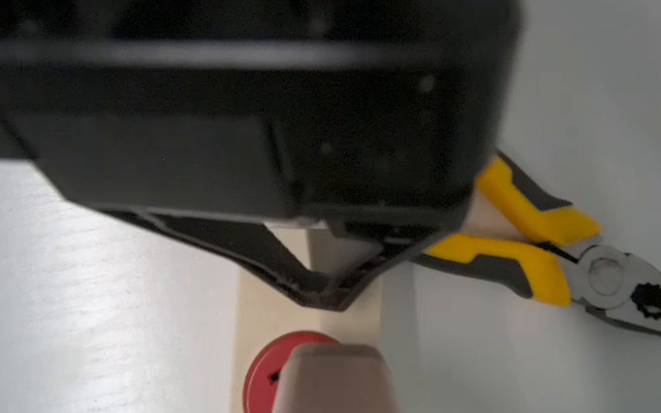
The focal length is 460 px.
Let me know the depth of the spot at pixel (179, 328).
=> 6.6 inches from the camera.
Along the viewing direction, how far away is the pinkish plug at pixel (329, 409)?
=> Roughly 3.3 inches.
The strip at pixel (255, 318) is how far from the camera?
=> Looks like 5.7 inches.
